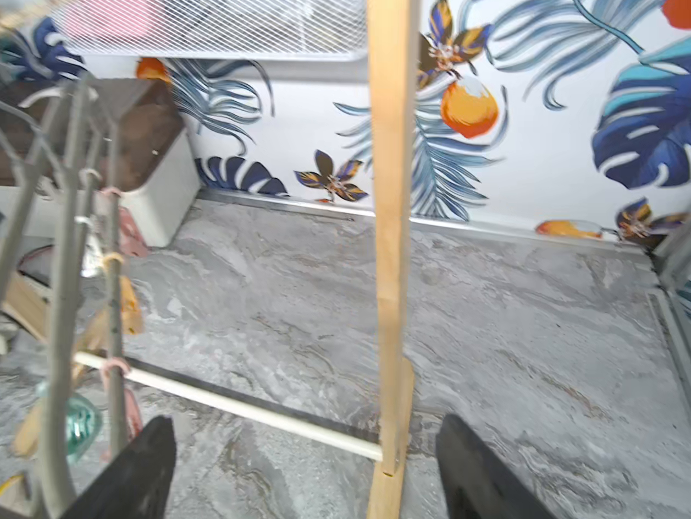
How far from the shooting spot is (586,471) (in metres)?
0.427

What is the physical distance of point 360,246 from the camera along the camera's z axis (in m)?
0.619

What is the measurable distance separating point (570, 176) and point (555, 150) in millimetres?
52

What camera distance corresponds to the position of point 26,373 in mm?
484

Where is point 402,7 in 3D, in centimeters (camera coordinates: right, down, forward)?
(1.6, -6.7, 10.2)

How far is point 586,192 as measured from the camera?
580 mm

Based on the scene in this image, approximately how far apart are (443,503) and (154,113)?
615 mm

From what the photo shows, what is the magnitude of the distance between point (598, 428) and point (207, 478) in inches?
17.05

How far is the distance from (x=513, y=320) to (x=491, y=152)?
226 millimetres

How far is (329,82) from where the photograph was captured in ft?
1.757

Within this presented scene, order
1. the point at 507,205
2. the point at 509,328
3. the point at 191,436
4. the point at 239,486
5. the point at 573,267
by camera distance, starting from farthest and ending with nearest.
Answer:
1. the point at 507,205
2. the point at 573,267
3. the point at 509,328
4. the point at 191,436
5. the point at 239,486

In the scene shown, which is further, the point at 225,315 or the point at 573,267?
the point at 573,267

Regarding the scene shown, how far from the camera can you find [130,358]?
499 mm

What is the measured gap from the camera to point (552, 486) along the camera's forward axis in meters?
0.419

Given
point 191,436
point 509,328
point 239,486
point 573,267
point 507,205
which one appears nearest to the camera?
point 239,486

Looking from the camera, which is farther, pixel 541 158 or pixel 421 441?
pixel 541 158

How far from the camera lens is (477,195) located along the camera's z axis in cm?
62.6

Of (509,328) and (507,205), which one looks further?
(507,205)

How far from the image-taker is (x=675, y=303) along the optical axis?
567mm

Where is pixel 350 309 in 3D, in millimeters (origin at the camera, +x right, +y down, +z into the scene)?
(3, 64, 545)

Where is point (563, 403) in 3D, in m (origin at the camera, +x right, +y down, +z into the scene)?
(0.247, 0.151, 0.469)

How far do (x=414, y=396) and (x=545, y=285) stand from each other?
0.255 m

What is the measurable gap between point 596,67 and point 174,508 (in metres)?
0.666
